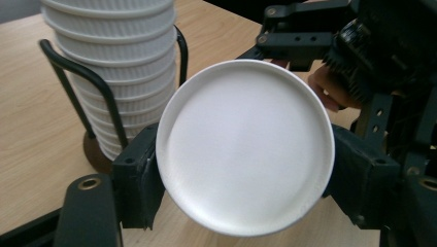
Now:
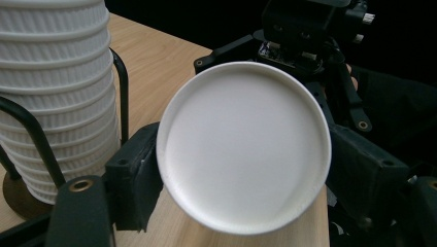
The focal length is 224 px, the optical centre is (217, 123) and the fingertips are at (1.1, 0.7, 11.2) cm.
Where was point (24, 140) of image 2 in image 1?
[100, 106]
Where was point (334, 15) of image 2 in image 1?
out of view
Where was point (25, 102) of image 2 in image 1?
[103, 73]
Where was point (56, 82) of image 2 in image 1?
[127, 57]
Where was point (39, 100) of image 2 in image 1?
[114, 72]
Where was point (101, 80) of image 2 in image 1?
[165, 56]
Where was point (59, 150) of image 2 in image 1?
[126, 118]
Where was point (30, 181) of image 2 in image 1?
[102, 141]
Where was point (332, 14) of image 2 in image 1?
out of view
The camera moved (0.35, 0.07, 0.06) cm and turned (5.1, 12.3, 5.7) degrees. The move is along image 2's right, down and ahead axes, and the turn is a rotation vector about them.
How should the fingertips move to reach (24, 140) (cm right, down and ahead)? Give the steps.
In image 1: (100, 106)
Lens distortion: small
Corrected for the turn = (100, 106) rotated by (-5.1, -12.3, -5.7) degrees = (30, 141)
Shift in x = 30 - 24 = 6 px, too small to triangulate
Depth by eye ≈ 13.8 cm
Right of the camera ≈ -12.1 cm
Down from the camera ≈ 1.1 cm
From the fingertips = (right, down, depth) - fingertips = (-12.1, 1.1, 13.8) - (1.1, 0.7, 11.2) = (-13.2, 0.4, 2.6) cm
If I closed now, would that point be between the fingertips? no
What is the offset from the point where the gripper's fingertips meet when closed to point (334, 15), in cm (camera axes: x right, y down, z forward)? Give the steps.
In image 1: out of view, so can't triangulate
Depth by eye ≈ 12.9 cm
Right of the camera = (x - centre x) · depth / focal length = (334 - 217) · 12.9 / 224 = 6.7 cm
Down from the camera = (y - centre y) · depth / focal length = (15 - 123) · 12.9 / 224 = -6.2 cm
From the fingertips = (right, down, depth) - fingertips = (6.7, -6.2, 12.9) - (1.1, 0.7, 11.2) = (5.6, -6.9, 1.7) cm
If I closed now, would that point be between the fingertips? no
